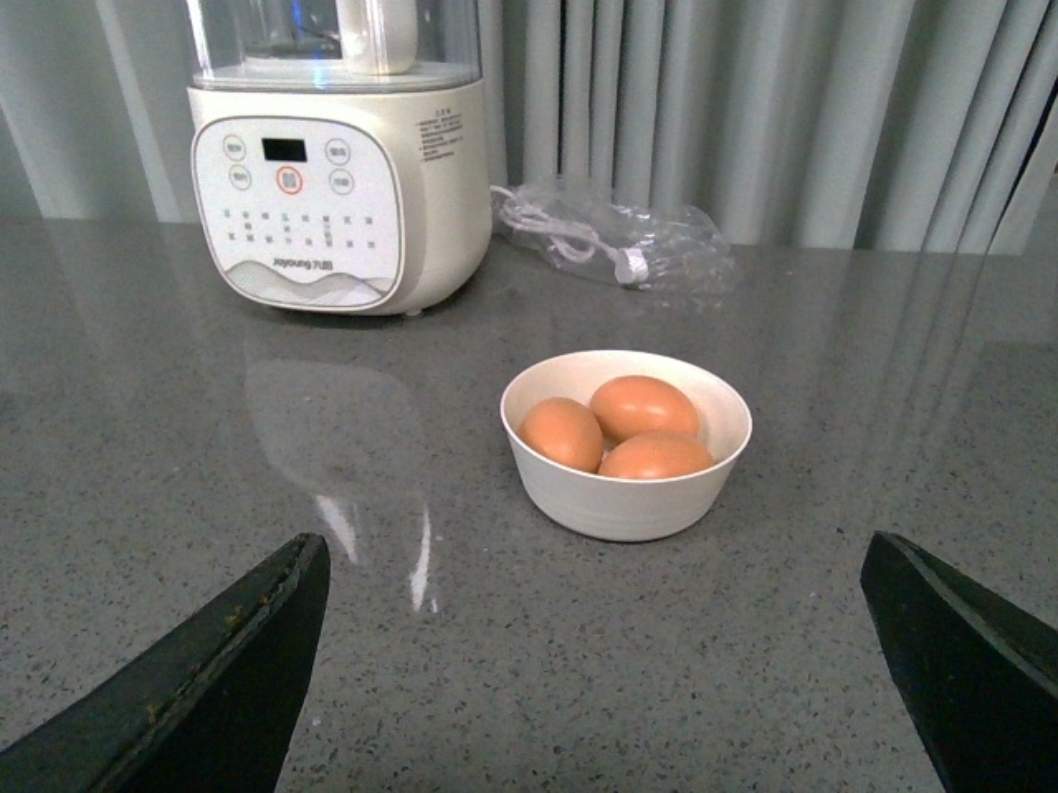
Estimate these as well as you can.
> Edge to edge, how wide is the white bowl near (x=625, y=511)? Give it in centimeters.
Just about 10.6 cm.
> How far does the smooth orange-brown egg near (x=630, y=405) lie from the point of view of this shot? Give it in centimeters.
Approximately 33.4 cm.
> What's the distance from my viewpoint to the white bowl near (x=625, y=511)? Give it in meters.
Roughly 0.280 m.
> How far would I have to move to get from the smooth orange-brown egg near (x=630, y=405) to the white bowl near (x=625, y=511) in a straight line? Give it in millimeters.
Somewhere around 71 mm.
